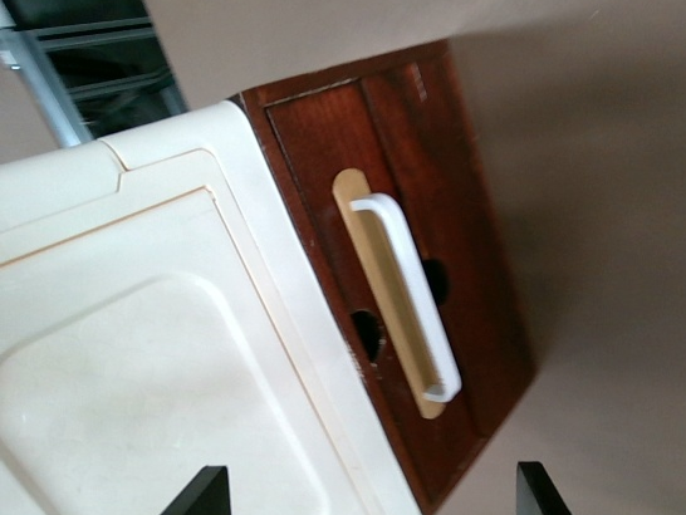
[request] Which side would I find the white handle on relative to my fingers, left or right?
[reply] Right
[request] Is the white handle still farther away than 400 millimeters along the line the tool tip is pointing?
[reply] Nope
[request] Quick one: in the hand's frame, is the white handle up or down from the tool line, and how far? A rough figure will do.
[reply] Up 20 millimeters
